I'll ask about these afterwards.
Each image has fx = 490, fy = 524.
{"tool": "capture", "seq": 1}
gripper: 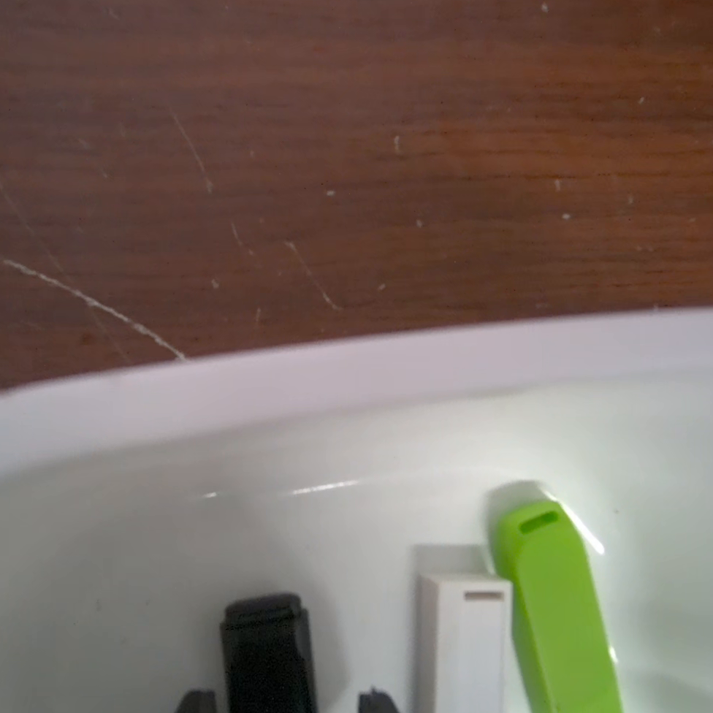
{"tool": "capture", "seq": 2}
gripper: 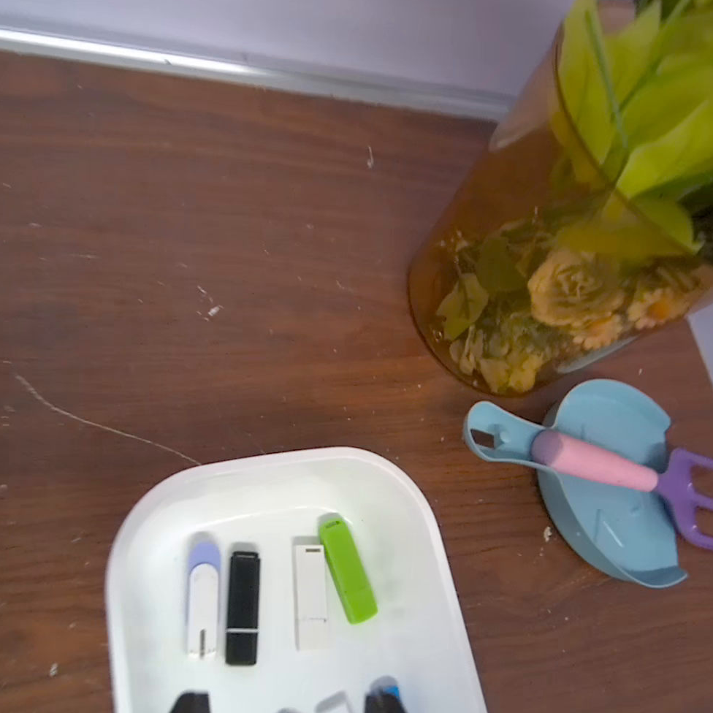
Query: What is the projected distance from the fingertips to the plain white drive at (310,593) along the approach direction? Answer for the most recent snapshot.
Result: 5.8 inches
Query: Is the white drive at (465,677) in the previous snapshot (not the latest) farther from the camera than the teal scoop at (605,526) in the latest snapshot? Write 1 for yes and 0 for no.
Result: 0
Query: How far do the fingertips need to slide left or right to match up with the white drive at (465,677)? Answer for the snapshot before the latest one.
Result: 1.4 inches right
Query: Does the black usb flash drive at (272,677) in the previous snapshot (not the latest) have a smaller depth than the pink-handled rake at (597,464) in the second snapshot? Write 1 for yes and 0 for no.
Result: 1
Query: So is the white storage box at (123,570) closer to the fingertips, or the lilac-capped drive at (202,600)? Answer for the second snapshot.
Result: the white storage box
